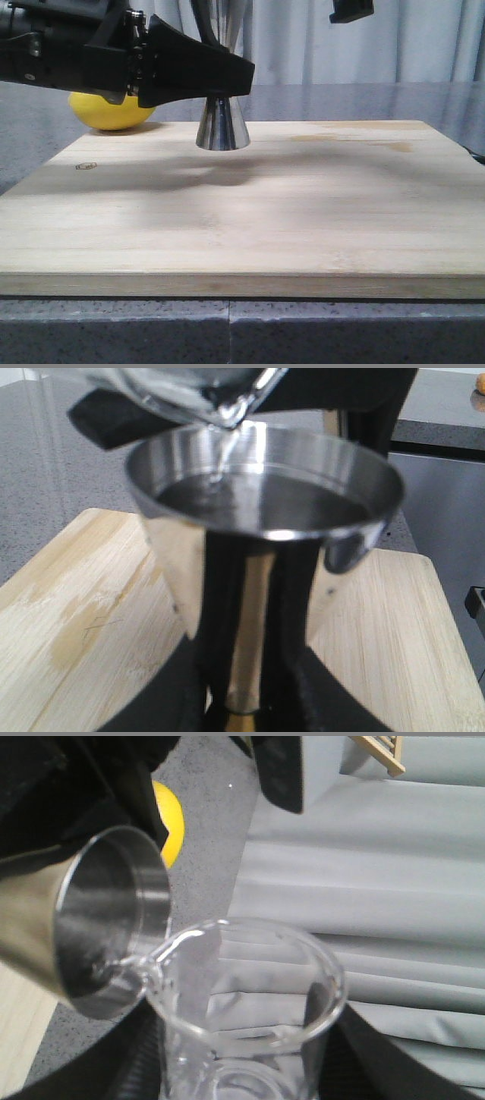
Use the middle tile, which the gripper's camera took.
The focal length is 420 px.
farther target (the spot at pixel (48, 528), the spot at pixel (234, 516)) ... The spot at pixel (48, 528).
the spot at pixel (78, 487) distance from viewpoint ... 42 centimetres.
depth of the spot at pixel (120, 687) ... 21 centimetres.
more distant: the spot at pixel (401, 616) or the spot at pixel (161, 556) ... The spot at pixel (401, 616).
